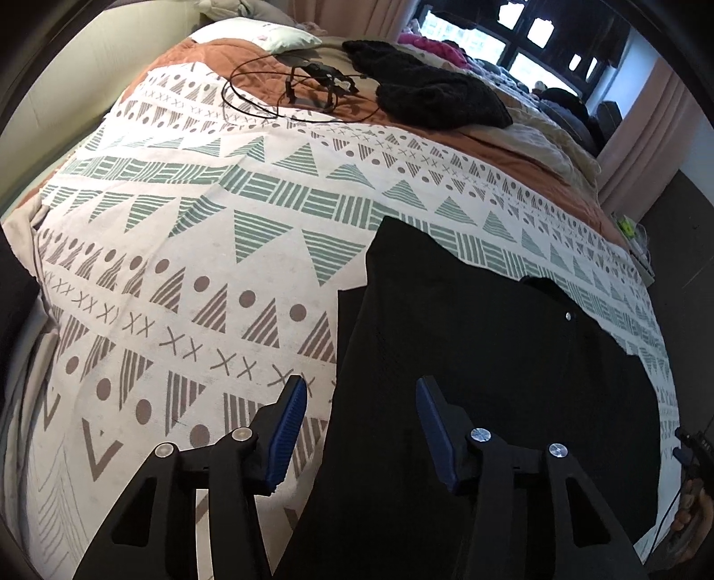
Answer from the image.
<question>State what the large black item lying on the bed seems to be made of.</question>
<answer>It seems to be made of fabric.</answer>
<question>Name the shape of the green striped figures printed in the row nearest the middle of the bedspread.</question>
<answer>The green striped figures there are triangles.</answer>
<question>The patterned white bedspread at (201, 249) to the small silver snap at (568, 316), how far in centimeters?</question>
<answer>About 42.3 cm apart.</answer>
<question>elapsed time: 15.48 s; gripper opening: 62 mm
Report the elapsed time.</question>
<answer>The elapsed time is 15.48 s.</answer>
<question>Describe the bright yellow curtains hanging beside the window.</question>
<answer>The curtains beside the window are not bright yellow but a dusty pink.</answer>
